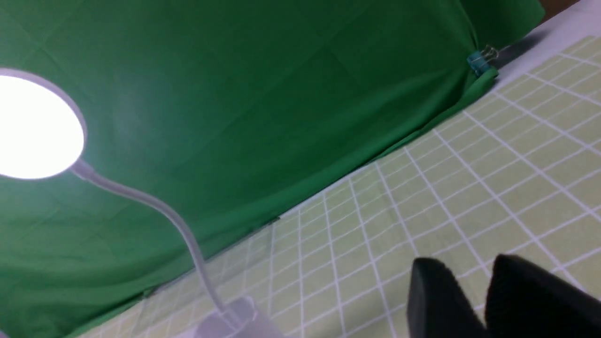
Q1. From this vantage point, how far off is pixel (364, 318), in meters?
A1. About 0.414 m.

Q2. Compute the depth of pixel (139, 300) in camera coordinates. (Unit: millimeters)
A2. About 785 mm.

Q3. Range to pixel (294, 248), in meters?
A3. About 0.606 m.

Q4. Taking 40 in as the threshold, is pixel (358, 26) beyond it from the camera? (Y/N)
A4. N.

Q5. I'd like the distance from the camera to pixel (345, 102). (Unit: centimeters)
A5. About 65.2 cm.

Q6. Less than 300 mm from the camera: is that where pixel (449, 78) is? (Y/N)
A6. N.

